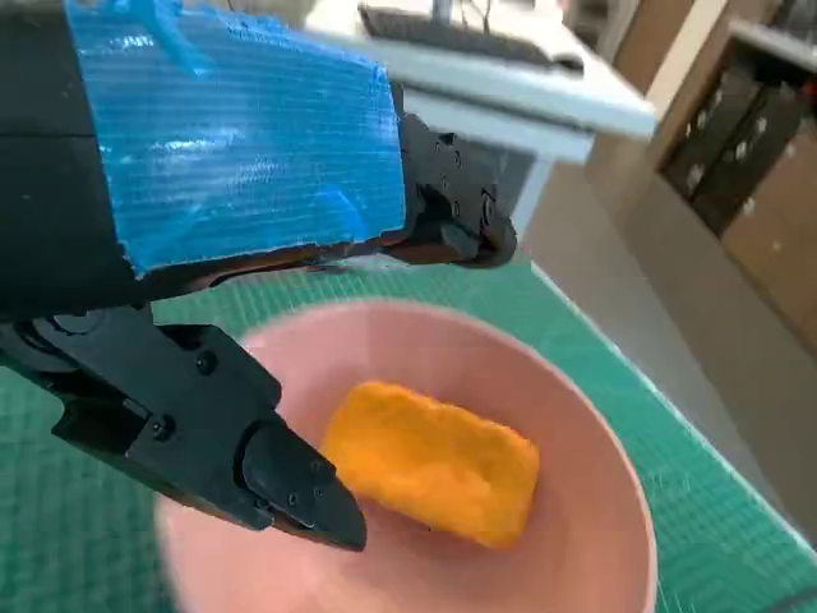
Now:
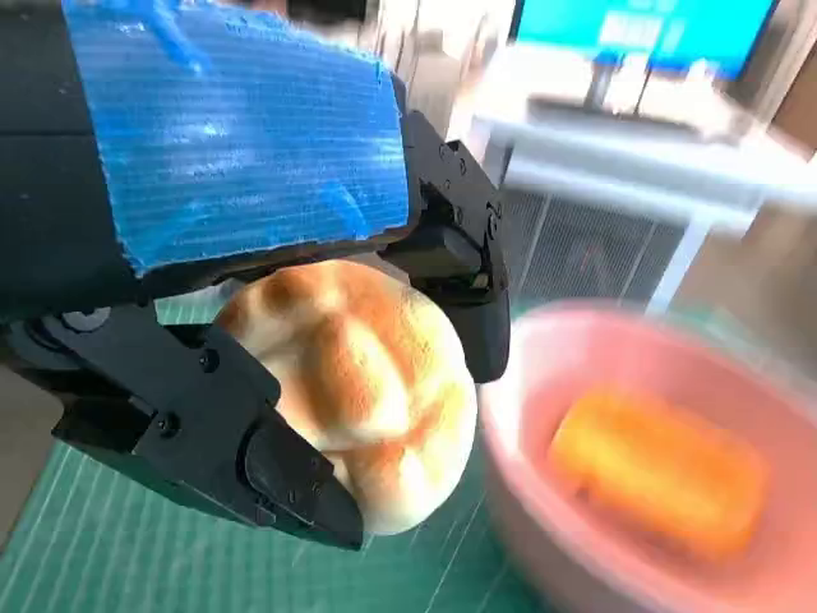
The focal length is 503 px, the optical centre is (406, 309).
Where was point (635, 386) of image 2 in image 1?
[422, 371]
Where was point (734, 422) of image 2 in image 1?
[515, 406]
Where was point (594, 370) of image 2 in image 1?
[377, 358]
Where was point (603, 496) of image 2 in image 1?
[378, 504]
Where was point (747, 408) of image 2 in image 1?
[526, 391]
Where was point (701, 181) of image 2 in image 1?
[544, 108]
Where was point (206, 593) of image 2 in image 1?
out of view
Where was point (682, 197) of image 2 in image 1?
[527, 124]
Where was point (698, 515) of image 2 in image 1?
[468, 519]
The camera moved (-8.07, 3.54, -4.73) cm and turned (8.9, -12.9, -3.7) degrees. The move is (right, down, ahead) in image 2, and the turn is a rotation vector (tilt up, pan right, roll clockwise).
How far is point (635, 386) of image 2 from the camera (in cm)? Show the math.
Match in image 1: (422, 371)
Lens distortion: small
Corrected for the turn = (422, 371) rotated by (-8.9, 12.9, 3.7) degrees = (534, 461)
Disparity in x = 534 − 635 = -101 px
Pixels from centre = 534 − 406 = 128 px
Depth = (focal length × move right − pixels from centre × move ahead) / disparity = (503 × (-8.07) − 128 × (-4.73)) / (-101) = (-4059.21 − (-605.44)) / (-101) = -3453.77 / (-101) = 34.2 cm
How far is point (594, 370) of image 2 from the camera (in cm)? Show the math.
Match in image 1: (377, 358)
Lens distortion: small
Corrected for the turn = (377, 358) rotated by (-8.9, 12.9, 3.7) degrees = (486, 442)
Disparity in x = 486 − 594 = -108 px
Pixels from centre = 486 − 406 = 80 px
Depth = (focal length × move right − pixels from centre × move ahead) / disparity = (503 × (-8.07) − 80 × (-4.73)) / (-108) = (-4059.21 − (-378.4)) / (-108) = -3680.81 / (-108) = 34.1 cm
